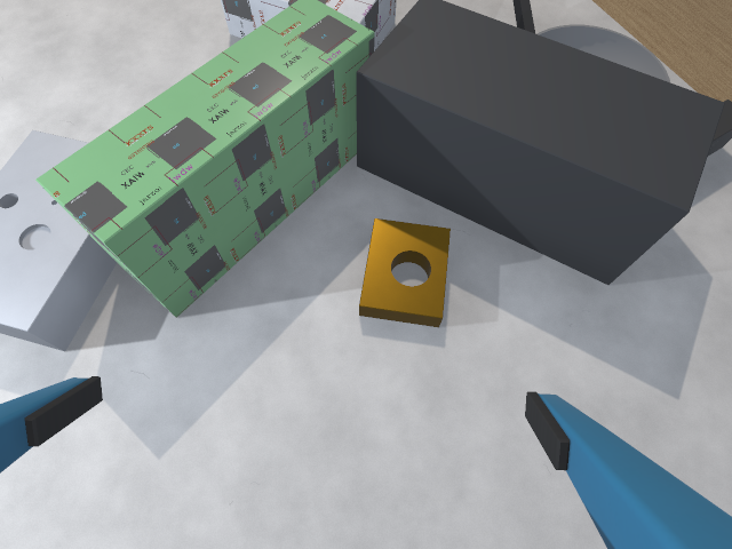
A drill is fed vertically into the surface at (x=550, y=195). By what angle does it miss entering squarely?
about 90 degrees
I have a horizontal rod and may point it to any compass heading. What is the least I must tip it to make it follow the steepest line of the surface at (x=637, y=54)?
about 62 degrees
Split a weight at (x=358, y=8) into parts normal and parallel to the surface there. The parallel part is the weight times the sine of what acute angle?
about 0 degrees
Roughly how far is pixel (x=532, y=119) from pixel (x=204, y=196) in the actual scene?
about 10 inches
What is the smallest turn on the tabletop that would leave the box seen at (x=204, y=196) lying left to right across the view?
about 50 degrees
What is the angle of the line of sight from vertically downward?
about 27 degrees
